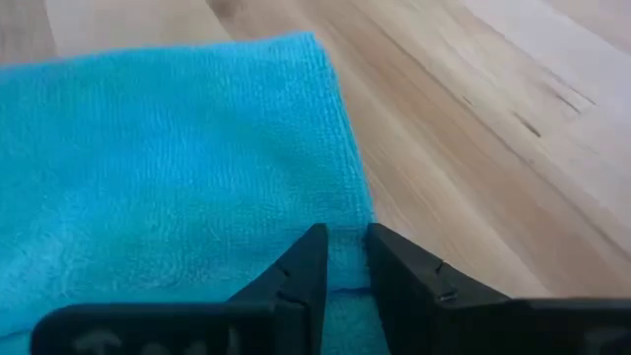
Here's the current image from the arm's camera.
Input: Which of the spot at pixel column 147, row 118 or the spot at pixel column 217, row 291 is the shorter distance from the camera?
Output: The spot at pixel column 217, row 291.
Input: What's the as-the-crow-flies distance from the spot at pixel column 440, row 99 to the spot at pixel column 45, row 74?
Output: Around 18.4 centimeters.
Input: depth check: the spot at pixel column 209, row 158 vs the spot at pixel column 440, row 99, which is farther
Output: The spot at pixel column 440, row 99.
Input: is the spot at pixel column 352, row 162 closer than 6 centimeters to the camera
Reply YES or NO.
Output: NO.
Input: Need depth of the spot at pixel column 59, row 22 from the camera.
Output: Around 19.0 centimeters.
